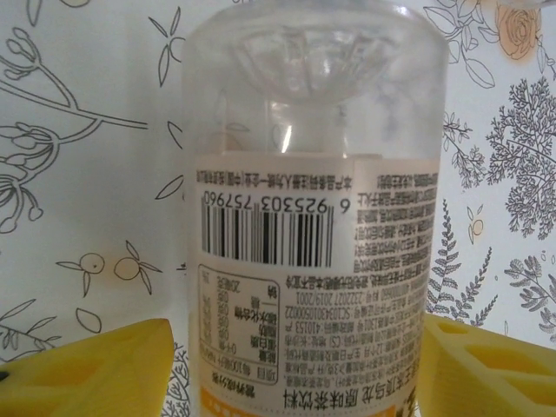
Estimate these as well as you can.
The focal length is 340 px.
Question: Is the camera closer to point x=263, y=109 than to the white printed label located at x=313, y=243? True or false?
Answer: false

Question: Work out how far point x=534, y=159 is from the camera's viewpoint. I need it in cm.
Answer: 16.8 cm

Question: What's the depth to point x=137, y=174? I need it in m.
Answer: 0.094 m

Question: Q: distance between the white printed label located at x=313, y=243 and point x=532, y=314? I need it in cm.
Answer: 19.6 cm

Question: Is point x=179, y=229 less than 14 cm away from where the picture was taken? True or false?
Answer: true

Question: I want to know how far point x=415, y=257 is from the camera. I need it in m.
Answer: 0.067 m

